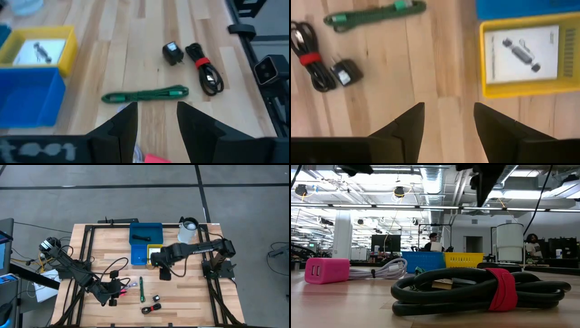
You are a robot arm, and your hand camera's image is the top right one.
The lateral and vertical move bringing the gripper in line with the white card at pixel <522, 53> is 0.13 meters to the right and 0.02 meters up.
The z-distance from the camera to the white card at pixel <522, 53> is 0.23 meters.
